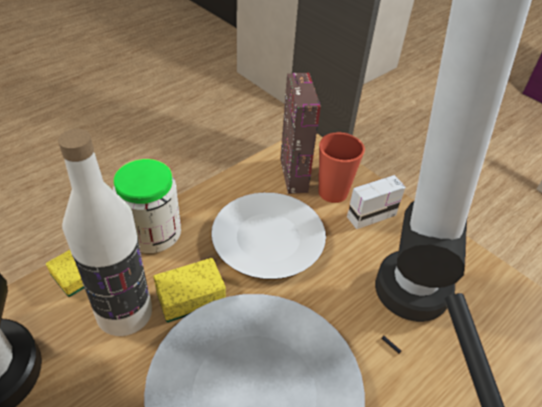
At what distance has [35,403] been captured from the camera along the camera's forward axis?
60.2cm

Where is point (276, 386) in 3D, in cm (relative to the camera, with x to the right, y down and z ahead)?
(0.7, 22.7, 62.9)

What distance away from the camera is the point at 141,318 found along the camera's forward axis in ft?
2.191

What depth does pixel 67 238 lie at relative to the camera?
1.795 feet

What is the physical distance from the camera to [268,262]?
2.508 ft

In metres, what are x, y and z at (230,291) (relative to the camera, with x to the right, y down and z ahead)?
(-0.059, 0.127, 0.730)

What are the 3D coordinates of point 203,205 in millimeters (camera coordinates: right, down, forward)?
(-113, 4, 848)

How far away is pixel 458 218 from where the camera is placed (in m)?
0.596

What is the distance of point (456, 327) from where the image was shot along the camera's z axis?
1.824 ft

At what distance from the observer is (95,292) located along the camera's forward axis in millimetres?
603

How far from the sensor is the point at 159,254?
77.1cm

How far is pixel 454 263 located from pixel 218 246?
0.336 meters

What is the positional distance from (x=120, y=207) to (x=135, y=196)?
0.450 feet

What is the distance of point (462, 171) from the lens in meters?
0.546

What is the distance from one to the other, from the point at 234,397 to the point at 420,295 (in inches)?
11.21
